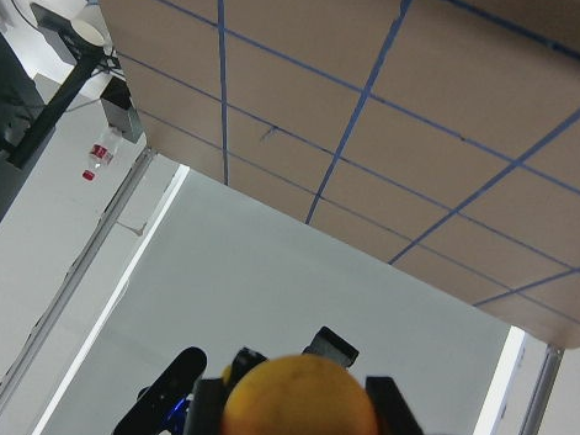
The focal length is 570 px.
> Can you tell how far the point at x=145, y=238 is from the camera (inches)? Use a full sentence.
The estimated depth of the point at x=145, y=238 from the camera is 102.8 in.
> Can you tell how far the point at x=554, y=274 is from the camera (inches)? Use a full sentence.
The estimated depth of the point at x=554, y=274 from the camera is 44.6 in.
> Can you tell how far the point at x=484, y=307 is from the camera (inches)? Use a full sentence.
The estimated depth of the point at x=484, y=307 from the camera is 58.9 in.
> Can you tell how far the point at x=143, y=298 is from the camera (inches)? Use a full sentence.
The estimated depth of the point at x=143, y=298 from the camera is 100.4 in.
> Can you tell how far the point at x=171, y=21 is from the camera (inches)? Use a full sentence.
The estimated depth of the point at x=171, y=21 from the camera is 35.4 in.
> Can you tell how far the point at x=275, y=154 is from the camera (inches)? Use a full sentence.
The estimated depth of the point at x=275, y=154 from the camera is 47.3 in.
